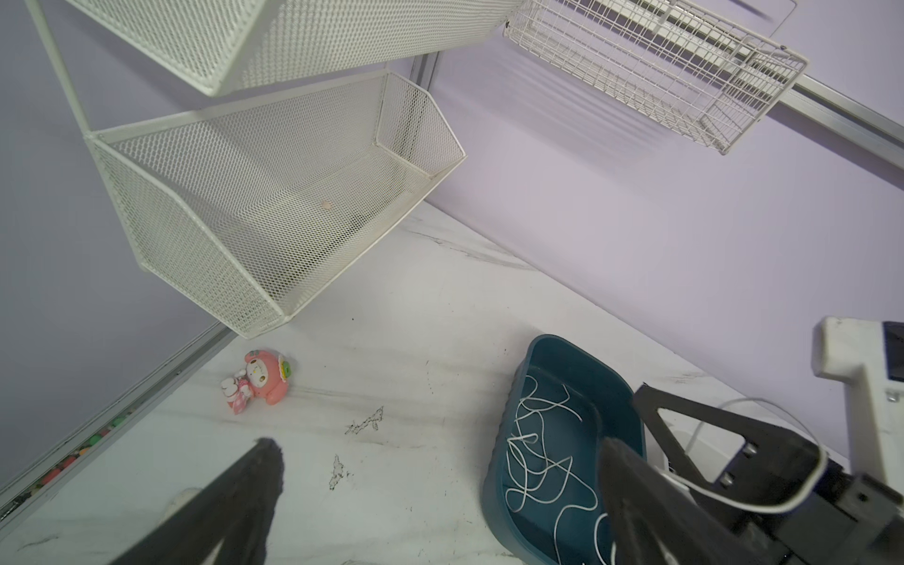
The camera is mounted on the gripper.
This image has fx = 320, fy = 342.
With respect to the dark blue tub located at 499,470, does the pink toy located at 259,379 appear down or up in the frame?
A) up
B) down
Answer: A
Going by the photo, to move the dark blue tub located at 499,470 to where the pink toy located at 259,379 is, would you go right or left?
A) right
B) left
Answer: B
